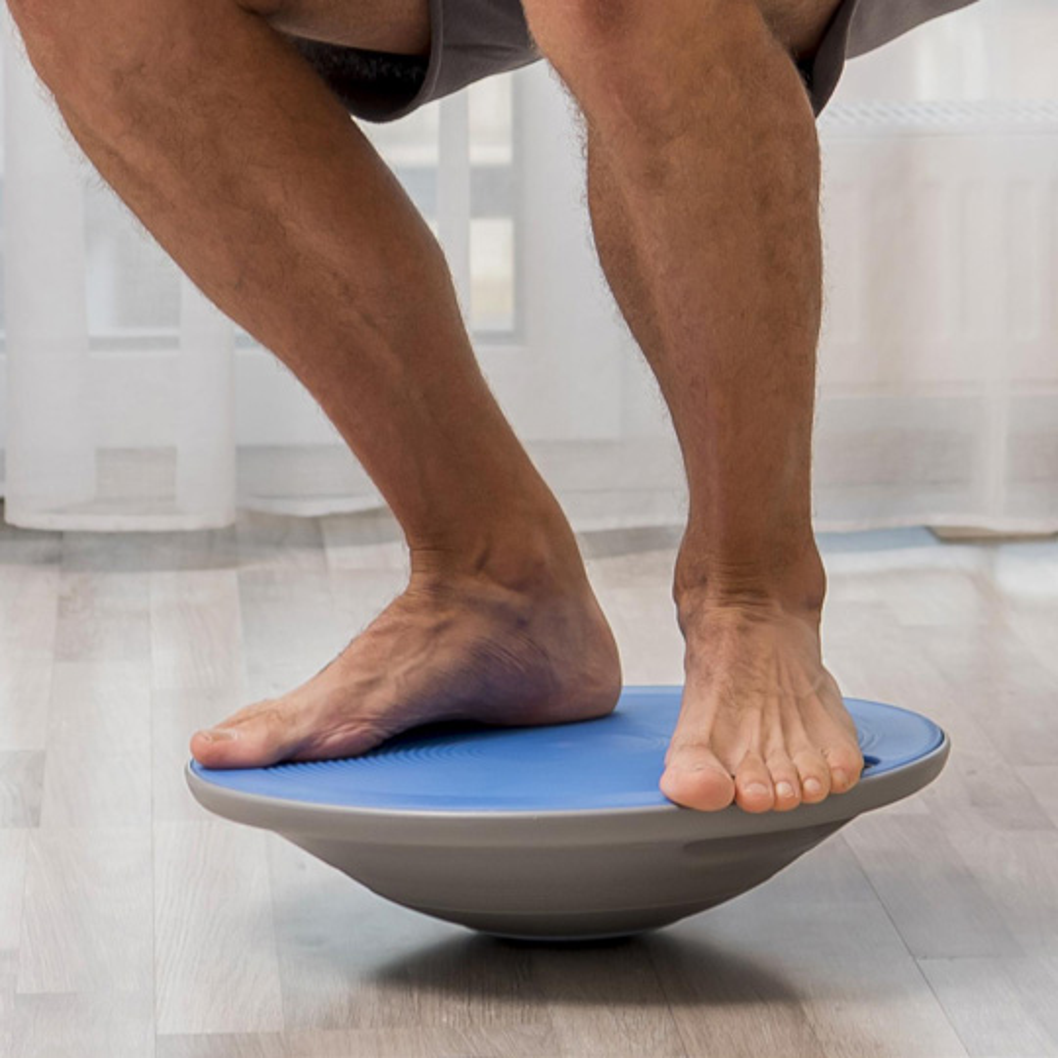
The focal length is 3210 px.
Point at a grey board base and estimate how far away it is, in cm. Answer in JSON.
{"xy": [561, 853], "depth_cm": 168.9}
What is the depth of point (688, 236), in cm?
174.7
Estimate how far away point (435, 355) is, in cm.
189.5
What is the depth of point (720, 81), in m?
1.73
